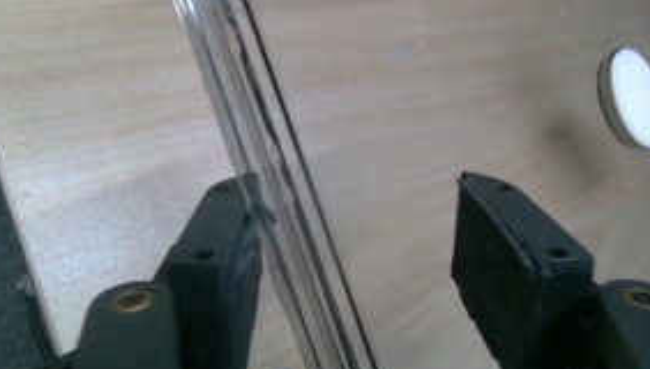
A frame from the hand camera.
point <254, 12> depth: 14.1cm
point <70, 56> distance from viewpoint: 11.4cm
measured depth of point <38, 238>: 9.6cm
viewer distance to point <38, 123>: 10.4cm
